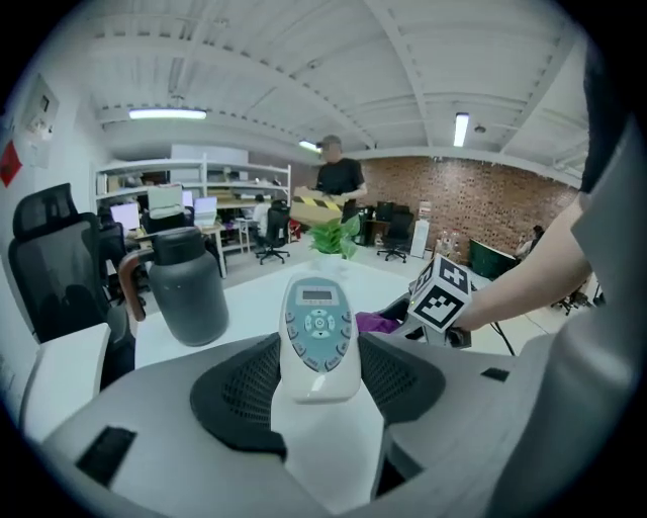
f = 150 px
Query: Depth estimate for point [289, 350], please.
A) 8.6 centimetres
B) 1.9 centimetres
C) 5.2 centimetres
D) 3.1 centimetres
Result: A) 8.6 centimetres
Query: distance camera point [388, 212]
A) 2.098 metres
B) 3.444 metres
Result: B) 3.444 metres
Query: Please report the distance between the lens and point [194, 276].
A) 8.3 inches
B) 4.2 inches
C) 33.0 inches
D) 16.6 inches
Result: A) 8.3 inches
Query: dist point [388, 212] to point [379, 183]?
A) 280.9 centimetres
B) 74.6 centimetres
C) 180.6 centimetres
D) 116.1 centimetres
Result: D) 116.1 centimetres
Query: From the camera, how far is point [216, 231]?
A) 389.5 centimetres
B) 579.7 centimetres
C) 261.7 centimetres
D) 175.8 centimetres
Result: D) 175.8 centimetres
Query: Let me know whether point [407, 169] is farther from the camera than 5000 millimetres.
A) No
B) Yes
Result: A) No
